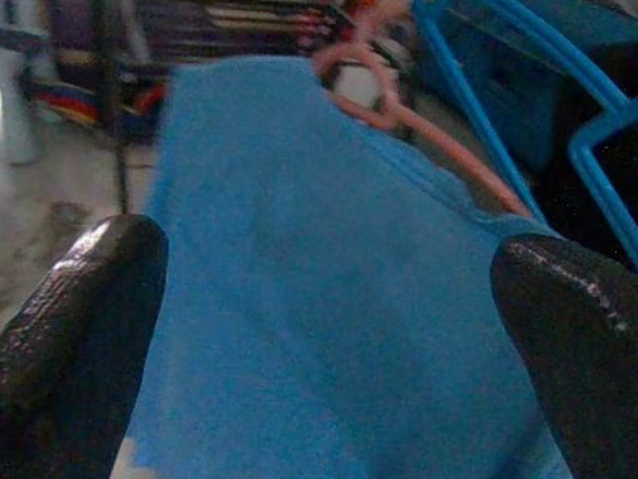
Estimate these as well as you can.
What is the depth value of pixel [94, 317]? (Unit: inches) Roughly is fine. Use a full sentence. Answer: The range from the camera to pixel [94, 317] is 3 inches.
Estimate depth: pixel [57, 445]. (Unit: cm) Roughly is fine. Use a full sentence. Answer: Pixel [57, 445] sits 6 centimetres from the camera.
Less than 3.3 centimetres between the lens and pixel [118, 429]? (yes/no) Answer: no
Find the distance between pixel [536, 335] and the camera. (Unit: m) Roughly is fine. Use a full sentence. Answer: In this image, the depth of pixel [536, 335] is roughly 0.09 metres.
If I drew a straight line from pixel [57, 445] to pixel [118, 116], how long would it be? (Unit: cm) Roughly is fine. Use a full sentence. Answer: Measured in 3D, the distance from pixel [57, 445] to pixel [118, 116] is 78 centimetres.
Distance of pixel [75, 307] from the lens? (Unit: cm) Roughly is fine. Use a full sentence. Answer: From the viewpoint of this photo, pixel [75, 307] is 7 centimetres away.
